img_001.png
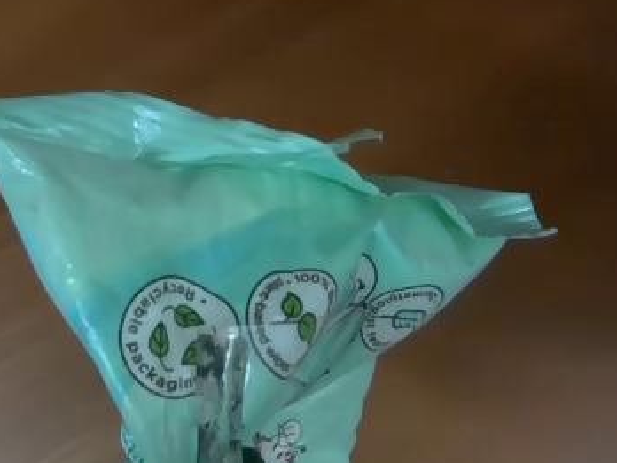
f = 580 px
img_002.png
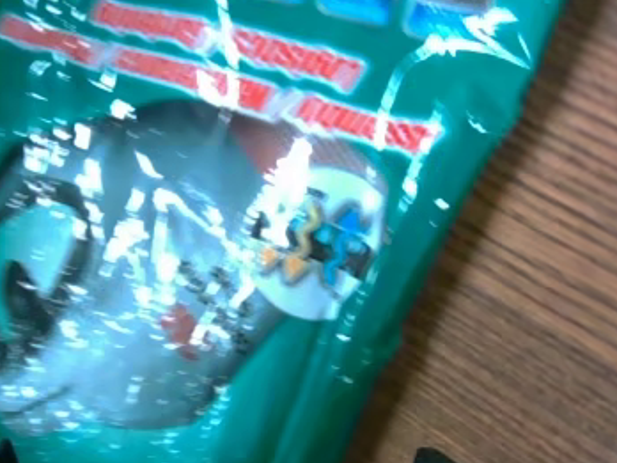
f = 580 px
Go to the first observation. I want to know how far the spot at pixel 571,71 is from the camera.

25.5 centimetres

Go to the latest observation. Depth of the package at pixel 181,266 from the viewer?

12.8 centimetres

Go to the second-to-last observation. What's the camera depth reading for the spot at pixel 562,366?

23.4 centimetres

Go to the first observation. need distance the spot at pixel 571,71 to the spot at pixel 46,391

24.8 centimetres

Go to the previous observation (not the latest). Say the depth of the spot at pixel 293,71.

24.5 centimetres

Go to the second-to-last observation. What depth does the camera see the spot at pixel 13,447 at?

20.9 centimetres

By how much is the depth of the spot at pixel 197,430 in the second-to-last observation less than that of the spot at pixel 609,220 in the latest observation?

4.8 centimetres

